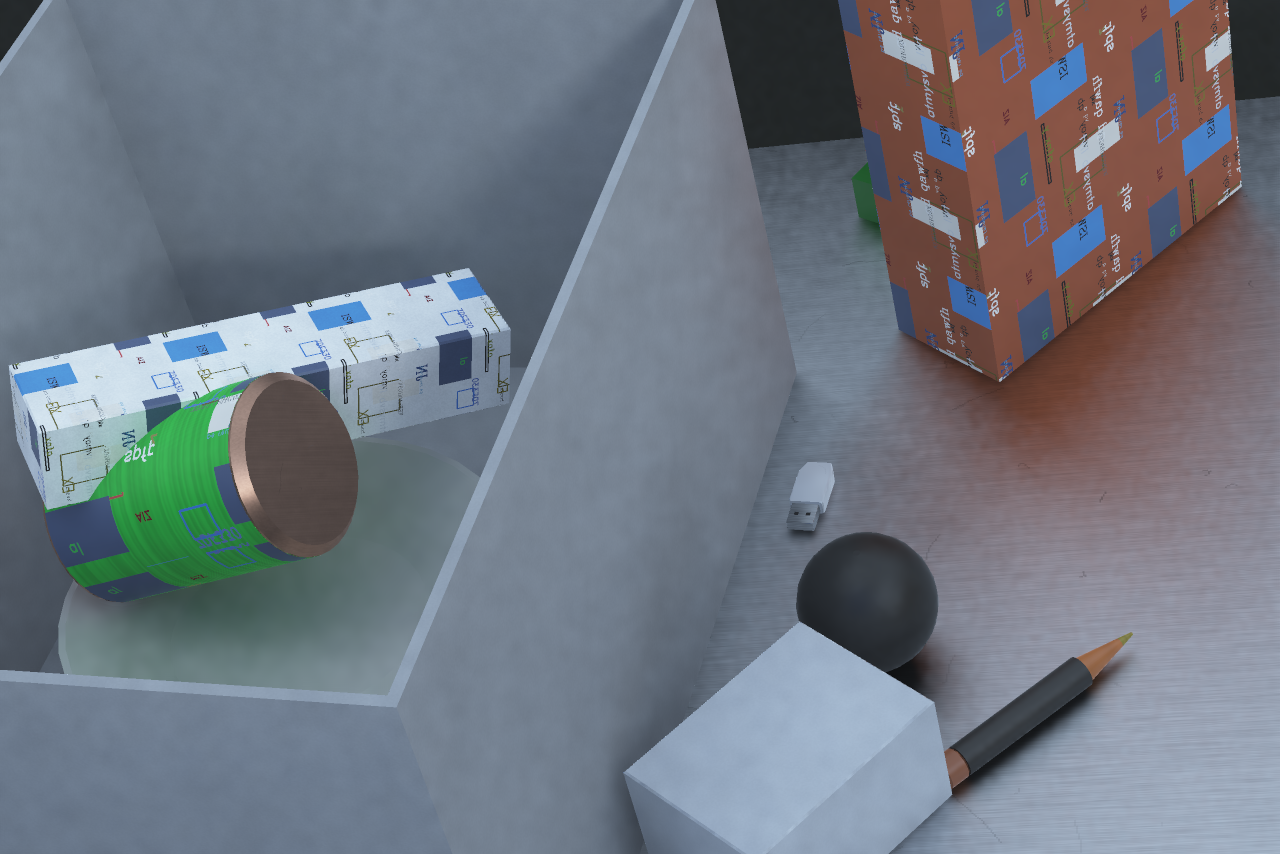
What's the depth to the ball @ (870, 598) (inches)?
I'd estimate 43.2 in.

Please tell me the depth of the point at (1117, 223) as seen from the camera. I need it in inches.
The depth is 49.6 in.

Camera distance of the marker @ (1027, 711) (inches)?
I'd estimate 42.9 in.

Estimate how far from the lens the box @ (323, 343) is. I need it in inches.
It's roughly 44.8 in from the lens.

